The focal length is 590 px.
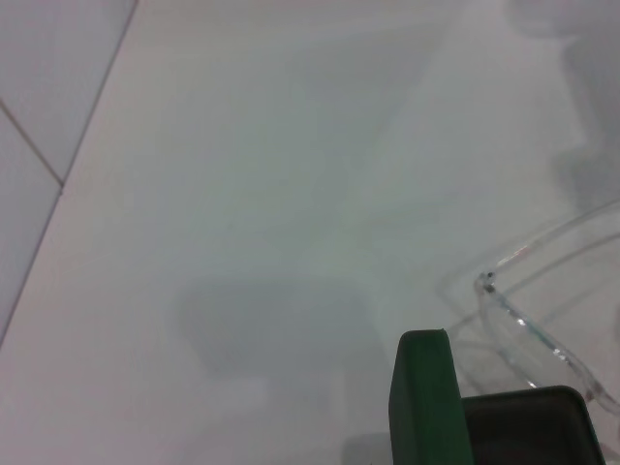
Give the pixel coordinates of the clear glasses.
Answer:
(537, 335)

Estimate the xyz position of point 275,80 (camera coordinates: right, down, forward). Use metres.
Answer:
(-0.021, -0.117, 0.448)

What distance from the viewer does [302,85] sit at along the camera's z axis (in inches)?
17.31

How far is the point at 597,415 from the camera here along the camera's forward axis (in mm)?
282

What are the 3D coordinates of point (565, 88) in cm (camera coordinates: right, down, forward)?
(17.4, -9.7, 39.6)

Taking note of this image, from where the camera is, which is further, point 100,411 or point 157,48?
point 157,48

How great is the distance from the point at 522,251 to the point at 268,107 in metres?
0.21

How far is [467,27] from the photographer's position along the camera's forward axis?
44.6 centimetres

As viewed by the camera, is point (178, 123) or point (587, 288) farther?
point (178, 123)

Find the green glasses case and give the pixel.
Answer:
(424,397)

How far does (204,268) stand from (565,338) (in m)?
0.20

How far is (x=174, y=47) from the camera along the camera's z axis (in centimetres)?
49.2

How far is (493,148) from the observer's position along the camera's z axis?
0.38 m

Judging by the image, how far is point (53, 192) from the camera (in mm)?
397

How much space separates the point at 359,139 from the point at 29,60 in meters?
0.22

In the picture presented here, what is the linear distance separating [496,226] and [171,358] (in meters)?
0.20

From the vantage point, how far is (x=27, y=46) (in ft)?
1.23

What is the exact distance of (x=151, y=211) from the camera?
39.2 cm
